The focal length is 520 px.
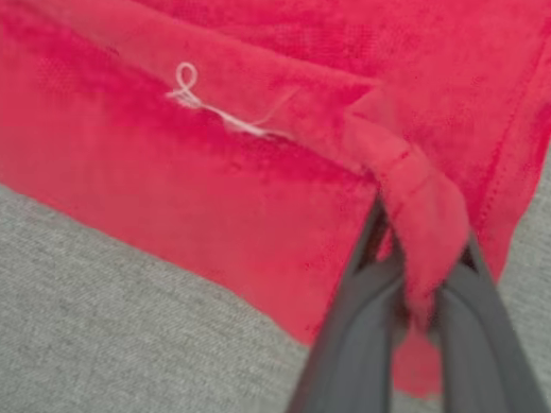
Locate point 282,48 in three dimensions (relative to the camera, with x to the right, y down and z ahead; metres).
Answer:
(0.002, -0.052, 0.173)

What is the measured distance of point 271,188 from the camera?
16.3 cm

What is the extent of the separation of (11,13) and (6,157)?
48 mm

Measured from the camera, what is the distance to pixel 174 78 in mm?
170

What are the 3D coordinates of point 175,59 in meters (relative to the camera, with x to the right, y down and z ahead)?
(-0.030, -0.045, 0.168)

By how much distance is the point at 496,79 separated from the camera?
155 millimetres

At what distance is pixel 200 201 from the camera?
0.171 m

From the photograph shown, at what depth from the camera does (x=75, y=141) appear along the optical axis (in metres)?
0.183

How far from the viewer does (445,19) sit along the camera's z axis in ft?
0.532

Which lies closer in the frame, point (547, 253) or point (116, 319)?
point (547, 253)

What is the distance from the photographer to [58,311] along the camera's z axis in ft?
0.596

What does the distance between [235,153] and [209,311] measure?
48 millimetres

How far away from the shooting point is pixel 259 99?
159mm

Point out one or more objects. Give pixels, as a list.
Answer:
- small white thread (239,124)
- garment (420,202)

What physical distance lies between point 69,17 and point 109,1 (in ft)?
0.045

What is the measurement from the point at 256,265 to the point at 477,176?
0.238 ft

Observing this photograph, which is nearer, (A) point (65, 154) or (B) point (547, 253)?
(B) point (547, 253)
